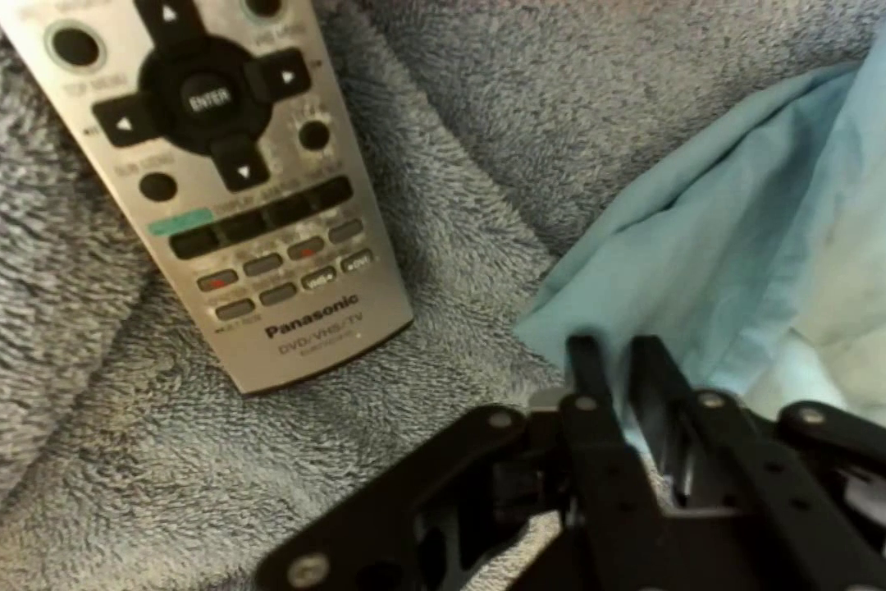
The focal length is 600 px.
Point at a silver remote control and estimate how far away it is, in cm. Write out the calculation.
Pixel: (210, 204)
Edge pixels: (122, 212), (334, 73)
Size in the image = sqrt((334 - 122)^2 + (212 - 73)^2) = 254 px
True size: about 5.0 cm
Depth = focal length * true size / size in the image = 600 * 5.0 / 254 = 11.8 cm
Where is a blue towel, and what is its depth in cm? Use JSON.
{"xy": [678, 280], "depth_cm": 18.1}
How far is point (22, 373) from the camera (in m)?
0.119
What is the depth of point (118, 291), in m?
0.131
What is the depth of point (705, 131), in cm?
19.6
